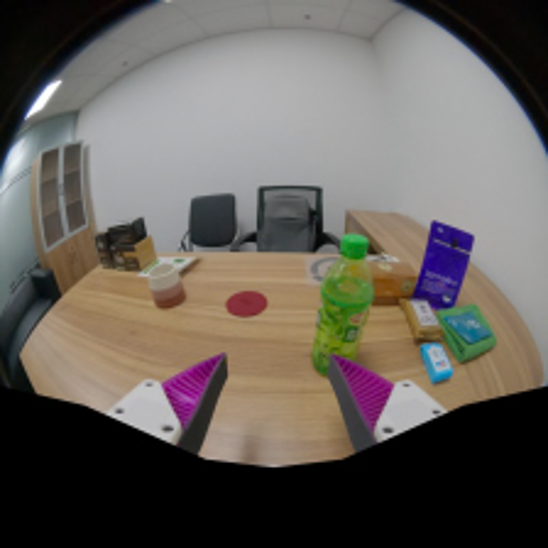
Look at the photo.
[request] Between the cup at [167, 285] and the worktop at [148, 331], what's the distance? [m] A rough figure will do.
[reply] ~0.11 metres
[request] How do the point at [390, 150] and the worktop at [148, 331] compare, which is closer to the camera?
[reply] The worktop at [148, 331]
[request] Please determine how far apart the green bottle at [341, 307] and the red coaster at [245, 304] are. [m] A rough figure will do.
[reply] ~0.26 metres
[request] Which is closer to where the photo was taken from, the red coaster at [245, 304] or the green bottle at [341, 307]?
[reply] The green bottle
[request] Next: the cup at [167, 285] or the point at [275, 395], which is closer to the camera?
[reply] The point at [275, 395]
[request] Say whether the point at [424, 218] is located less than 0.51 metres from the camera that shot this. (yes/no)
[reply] No
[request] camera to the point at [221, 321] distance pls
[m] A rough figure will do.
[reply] ~0.40 metres
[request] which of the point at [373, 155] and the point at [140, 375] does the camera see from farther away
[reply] The point at [373, 155]
